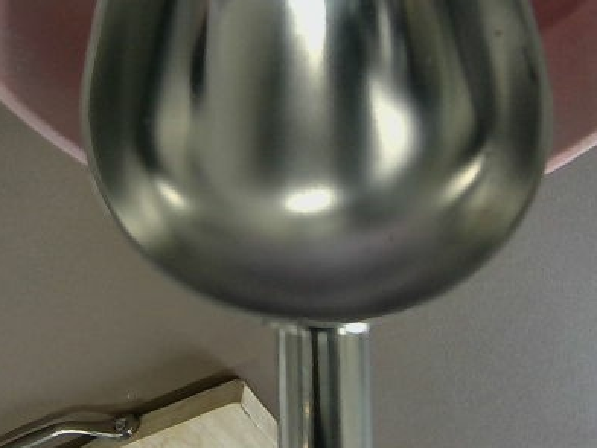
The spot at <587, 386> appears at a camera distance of 0.36m.
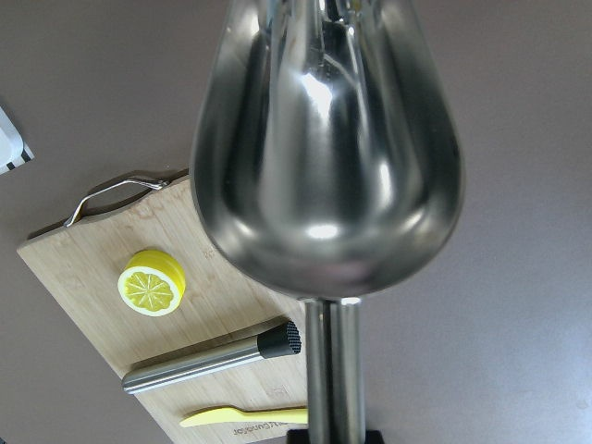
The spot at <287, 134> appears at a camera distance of 0.12m.
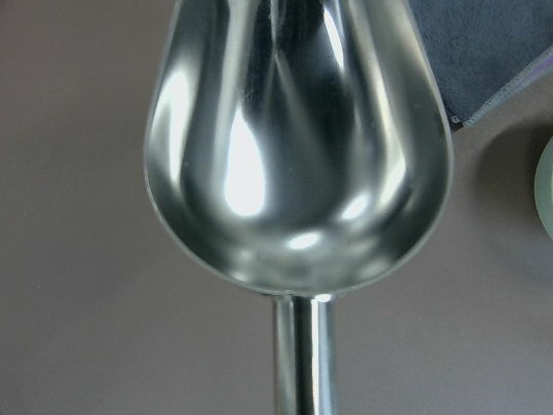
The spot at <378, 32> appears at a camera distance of 0.15m.
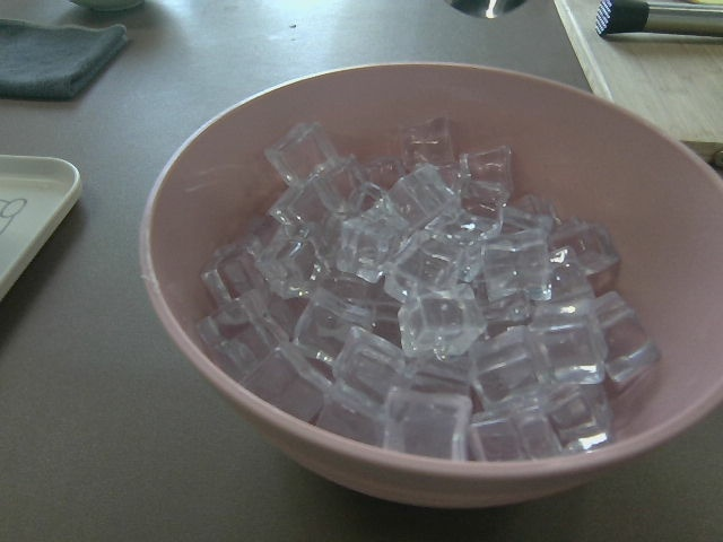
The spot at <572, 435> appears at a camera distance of 0.17m.
